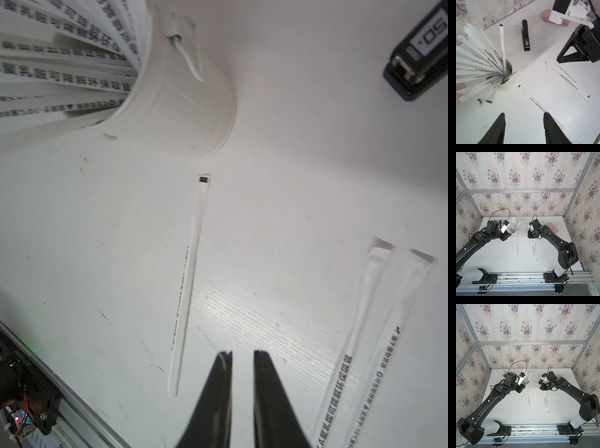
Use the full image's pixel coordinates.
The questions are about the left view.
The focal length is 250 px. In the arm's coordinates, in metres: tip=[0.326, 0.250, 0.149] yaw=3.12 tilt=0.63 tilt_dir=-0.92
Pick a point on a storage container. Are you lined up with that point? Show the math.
Storage container: pixel (183, 104)
Spot straight below the gripper: (304, 286)
Error right in the picture ~ -0.074 m
Error up in the picture ~ 0.131 m
Picture right, in the arm's axes = (cos(yaw), sin(yaw)) = (cos(3.12), sin(3.12)) = (-1.000, 0.022)
Picture up, in the arm's axes = (-sin(yaw), cos(yaw)) = (-0.022, -1.000)
Move = error right * picture right + error up * picture up = -0.074 * (-1.000, 0.022) + 0.131 * (-0.022, -1.000) = (0.071, -0.133) m
Goal = tip + move = (0.326, 0.250) + (0.071, -0.133) = (0.397, 0.117) m
Length of the move = sqrt(0.071**2 + (-0.133)**2) = 0.151 m
Lined up (within 0.02 m)? 0.151 >= 0.02, so no
